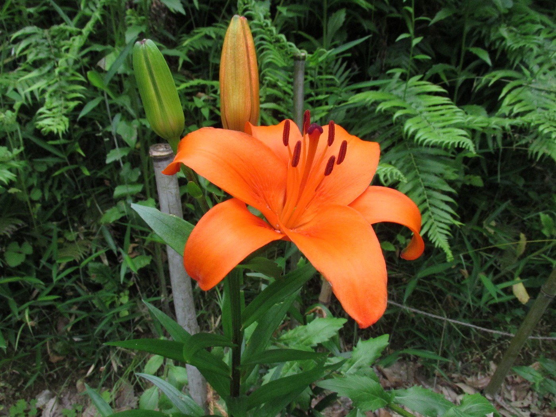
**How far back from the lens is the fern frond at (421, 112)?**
I'd estimate 558 mm.

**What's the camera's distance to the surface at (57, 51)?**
Roughly 559 mm.

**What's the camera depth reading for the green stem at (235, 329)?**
Roughly 330 mm.

